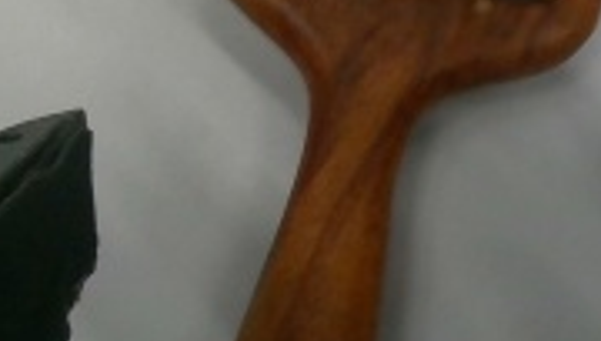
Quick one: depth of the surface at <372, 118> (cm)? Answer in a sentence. From where the picture was taken, the surface at <372, 118> is about 12.9 cm away.
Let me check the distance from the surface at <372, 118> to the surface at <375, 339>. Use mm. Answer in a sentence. A string stretched from the surface at <372, 118> to the surface at <375, 339> would measure 38 mm.
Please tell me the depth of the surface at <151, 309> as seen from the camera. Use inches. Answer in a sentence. Measured from the camera, the surface at <151, 309> is 5.4 in away.
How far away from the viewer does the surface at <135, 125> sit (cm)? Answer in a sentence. The distance between the lens and the surface at <135, 125> is 14.2 cm.
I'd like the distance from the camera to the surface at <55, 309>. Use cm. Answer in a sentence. The depth of the surface at <55, 309> is 8.5 cm.
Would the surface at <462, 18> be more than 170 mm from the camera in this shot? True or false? False
